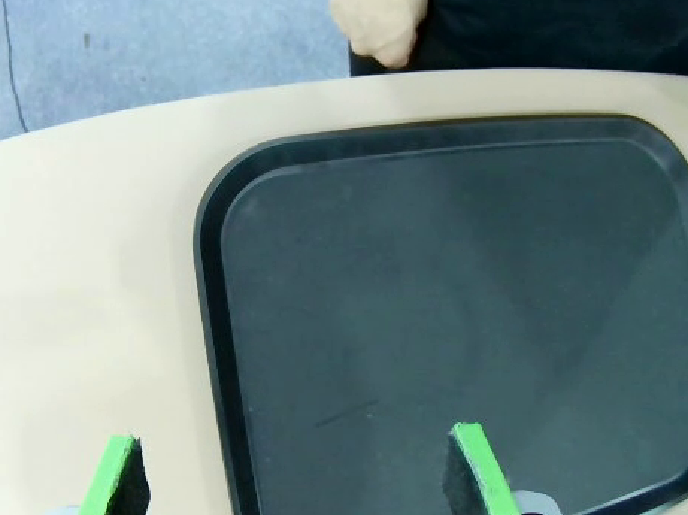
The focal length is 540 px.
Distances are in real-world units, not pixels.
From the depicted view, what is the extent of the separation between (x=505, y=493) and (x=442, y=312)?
19.9 centimetres

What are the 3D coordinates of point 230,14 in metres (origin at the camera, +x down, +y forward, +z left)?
(-0.614, 1.242, 0.271)

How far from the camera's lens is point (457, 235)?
31.3cm

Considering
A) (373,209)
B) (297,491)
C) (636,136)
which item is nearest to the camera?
(297,491)

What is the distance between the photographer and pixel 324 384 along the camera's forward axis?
0.950 feet

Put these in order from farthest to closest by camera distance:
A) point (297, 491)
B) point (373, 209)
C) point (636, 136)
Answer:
point (636, 136), point (373, 209), point (297, 491)

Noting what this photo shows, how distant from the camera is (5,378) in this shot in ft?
0.883

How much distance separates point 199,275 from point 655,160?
0.319 m

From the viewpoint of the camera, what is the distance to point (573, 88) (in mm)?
345

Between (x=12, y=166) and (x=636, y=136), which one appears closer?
(x=12, y=166)

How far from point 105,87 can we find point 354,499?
3.931ft

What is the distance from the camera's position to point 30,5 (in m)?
1.195

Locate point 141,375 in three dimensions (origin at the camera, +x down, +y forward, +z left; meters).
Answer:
(0.065, 0.281, 0.112)

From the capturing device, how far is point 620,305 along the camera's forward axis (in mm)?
320

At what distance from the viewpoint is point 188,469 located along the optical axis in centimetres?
27.6

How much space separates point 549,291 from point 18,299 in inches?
12.59

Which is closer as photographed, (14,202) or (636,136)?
(14,202)

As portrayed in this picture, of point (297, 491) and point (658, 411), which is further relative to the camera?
point (658, 411)

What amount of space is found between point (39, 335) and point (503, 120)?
0.306 m

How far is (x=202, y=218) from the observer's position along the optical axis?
28.3 cm

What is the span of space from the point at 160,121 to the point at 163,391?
159 mm

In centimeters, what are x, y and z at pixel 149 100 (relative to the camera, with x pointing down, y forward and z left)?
(-37.5, 118.1, 44.8)

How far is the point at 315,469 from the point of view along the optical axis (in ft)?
0.924
